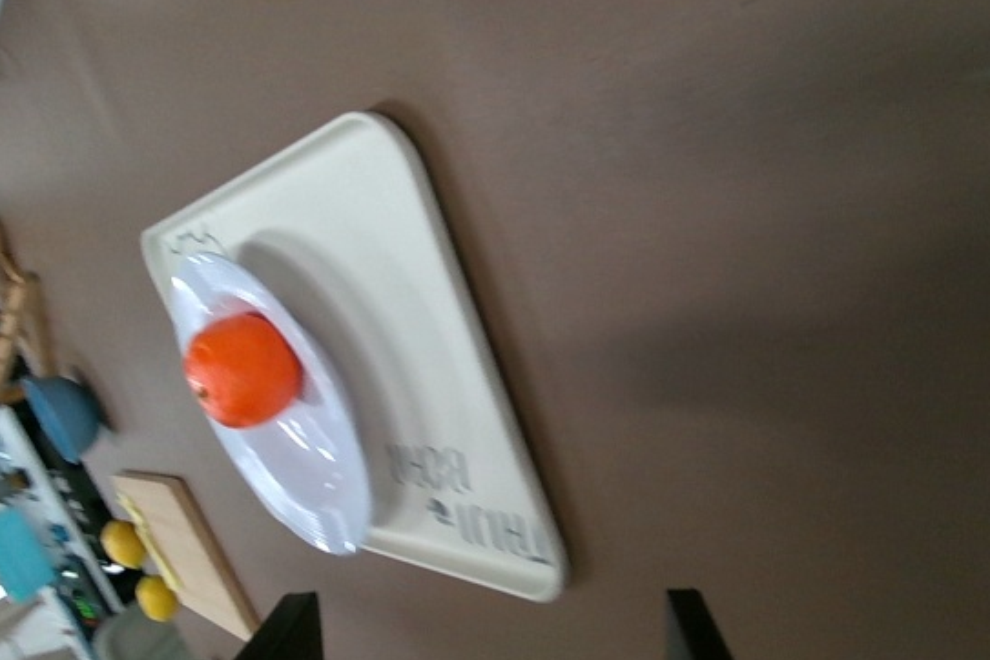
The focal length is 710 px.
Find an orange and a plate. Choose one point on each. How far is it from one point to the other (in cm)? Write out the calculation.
Orange: at (241, 369), depth ≈ 44.3 cm
Plate: at (303, 464), depth ≈ 53.4 cm
Gap across the image ≈ 7.4 cm
Depth gap = 53.4 - 44.3 = 9.1 cm
Distance = √(gap across the image² + depth gap²) = √(7.4² + 9.1²) = 11.7 cm
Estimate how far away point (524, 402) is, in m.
0.339
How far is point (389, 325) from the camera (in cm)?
38.6
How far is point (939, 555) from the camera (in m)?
0.225
